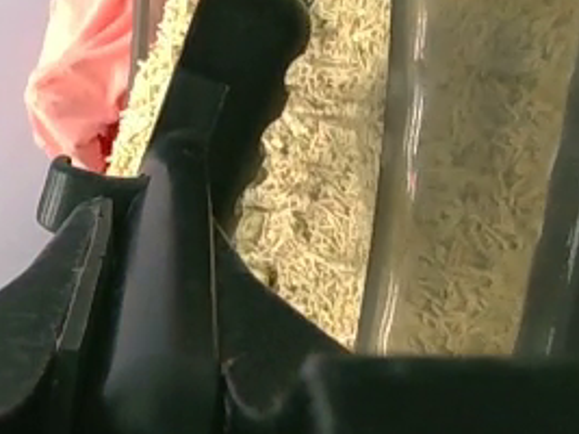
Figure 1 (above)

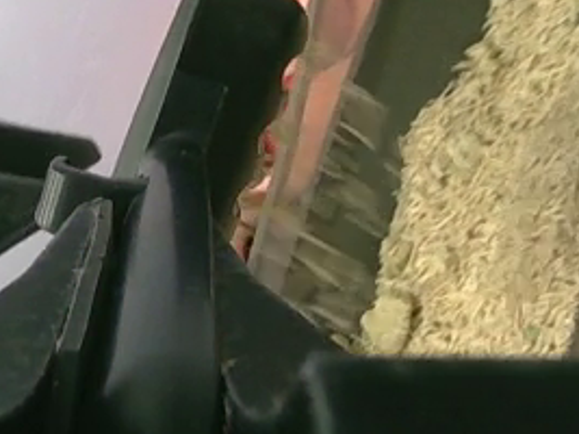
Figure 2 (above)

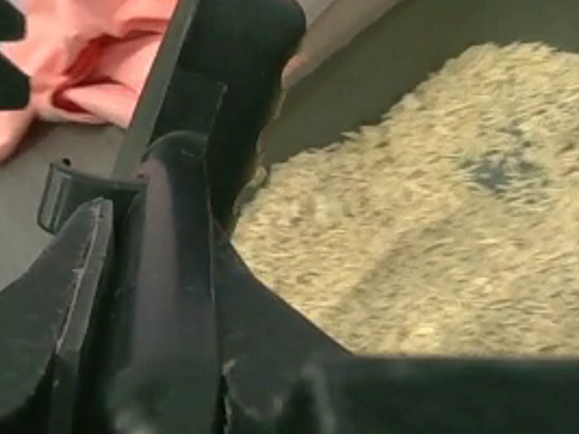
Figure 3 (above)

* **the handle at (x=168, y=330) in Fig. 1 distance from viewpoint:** 9 centimetres
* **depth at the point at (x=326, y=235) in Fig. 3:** 42 centimetres
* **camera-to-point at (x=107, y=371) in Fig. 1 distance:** 8 centimetres
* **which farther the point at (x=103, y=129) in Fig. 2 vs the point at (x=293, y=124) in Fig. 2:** the point at (x=103, y=129) in Fig. 2
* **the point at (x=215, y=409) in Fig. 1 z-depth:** 6 centimetres
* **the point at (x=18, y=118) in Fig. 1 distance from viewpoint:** 81 centimetres
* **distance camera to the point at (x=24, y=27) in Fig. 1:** 80 centimetres
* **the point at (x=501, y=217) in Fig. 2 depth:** 35 centimetres
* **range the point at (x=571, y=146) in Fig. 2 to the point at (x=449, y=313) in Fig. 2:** 8 centimetres
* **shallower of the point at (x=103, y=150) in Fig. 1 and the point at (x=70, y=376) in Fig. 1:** the point at (x=70, y=376) in Fig. 1
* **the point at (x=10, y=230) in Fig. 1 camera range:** 82 centimetres
